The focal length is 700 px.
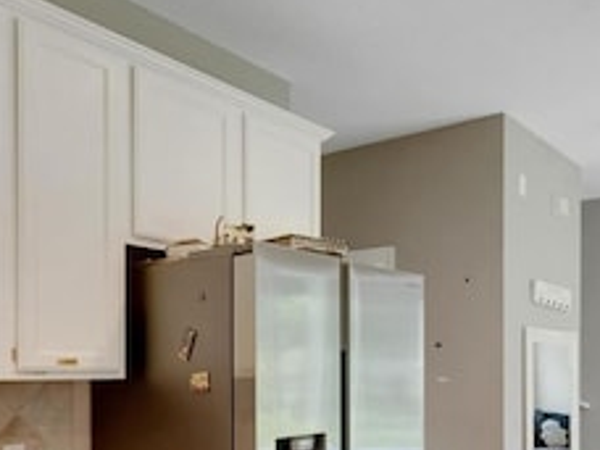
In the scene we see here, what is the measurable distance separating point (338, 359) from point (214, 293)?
0.49 m

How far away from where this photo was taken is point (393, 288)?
262 cm

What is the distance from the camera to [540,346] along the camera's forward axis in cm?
399

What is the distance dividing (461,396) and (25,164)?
2595 mm

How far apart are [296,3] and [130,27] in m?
0.64

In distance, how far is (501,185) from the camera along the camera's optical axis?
12.7ft

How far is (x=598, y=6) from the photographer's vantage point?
9.12ft

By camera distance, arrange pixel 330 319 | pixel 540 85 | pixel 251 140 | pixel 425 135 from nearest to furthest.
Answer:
pixel 330 319 → pixel 251 140 → pixel 540 85 → pixel 425 135

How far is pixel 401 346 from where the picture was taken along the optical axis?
262 cm

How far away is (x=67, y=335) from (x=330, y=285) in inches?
33.0

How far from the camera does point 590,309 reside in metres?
5.68

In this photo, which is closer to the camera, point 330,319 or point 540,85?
point 330,319

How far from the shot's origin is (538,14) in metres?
2.87

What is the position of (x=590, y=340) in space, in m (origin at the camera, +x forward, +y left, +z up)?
(5.68, -2.50, -0.99)

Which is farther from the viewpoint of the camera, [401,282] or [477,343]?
[477,343]

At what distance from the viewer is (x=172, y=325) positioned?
229 cm

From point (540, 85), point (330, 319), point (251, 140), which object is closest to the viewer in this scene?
point (330, 319)

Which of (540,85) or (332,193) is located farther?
(332,193)

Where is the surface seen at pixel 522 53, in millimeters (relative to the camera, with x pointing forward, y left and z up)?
(3204, -1003, 733)

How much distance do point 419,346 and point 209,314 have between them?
3.04 feet

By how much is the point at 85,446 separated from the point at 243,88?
1.71 m

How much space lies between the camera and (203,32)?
316cm

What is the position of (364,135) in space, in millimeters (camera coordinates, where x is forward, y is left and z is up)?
(4353, -414, 502)
